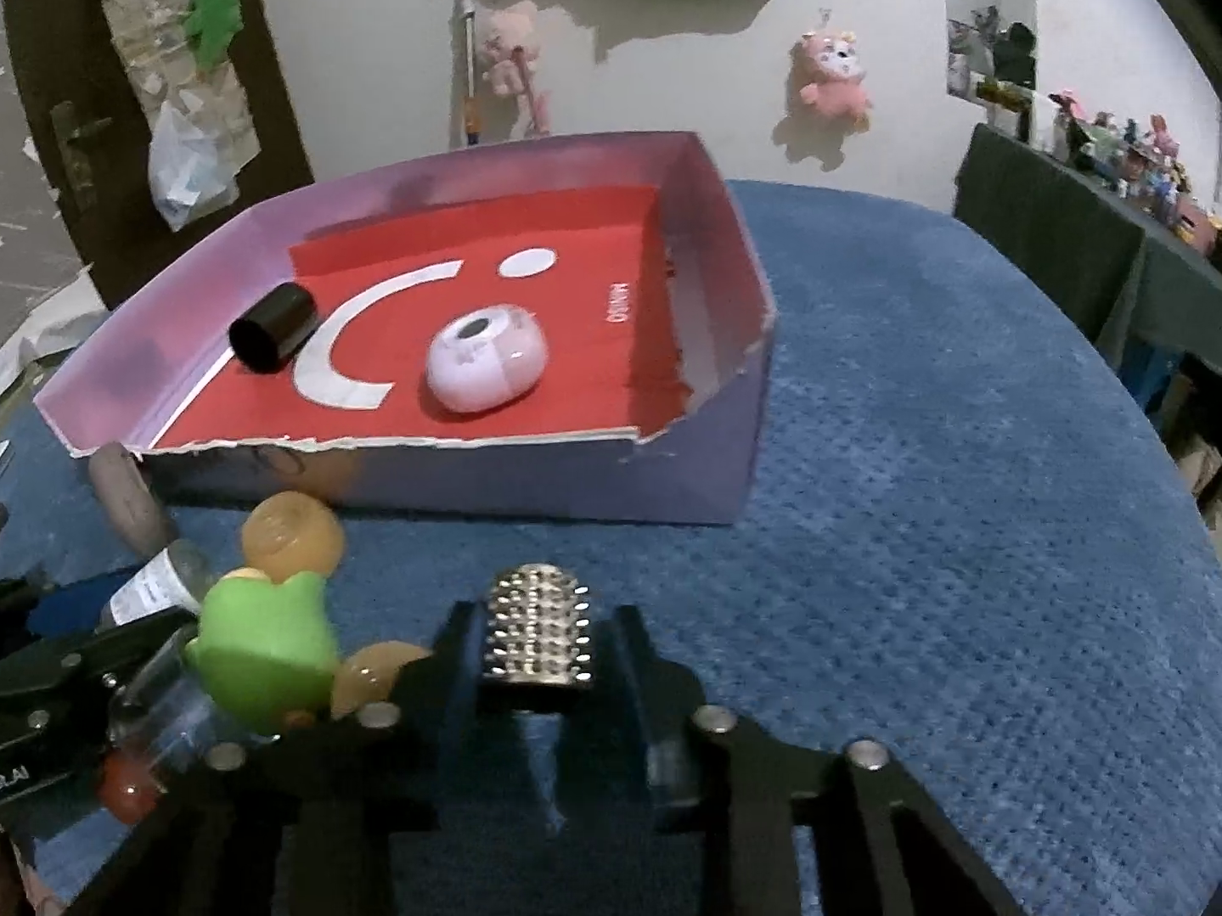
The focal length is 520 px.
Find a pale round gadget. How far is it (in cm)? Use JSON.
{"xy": [488, 357], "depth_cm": 17.5}
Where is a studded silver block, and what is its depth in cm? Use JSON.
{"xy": [535, 603], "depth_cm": 11.3}
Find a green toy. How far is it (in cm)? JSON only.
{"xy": [267, 656], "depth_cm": 10.6}
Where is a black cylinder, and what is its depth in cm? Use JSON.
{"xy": [271, 330], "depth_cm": 22.9}
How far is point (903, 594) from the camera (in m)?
0.118
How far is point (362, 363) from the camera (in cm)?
23.6
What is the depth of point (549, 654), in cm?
10.5
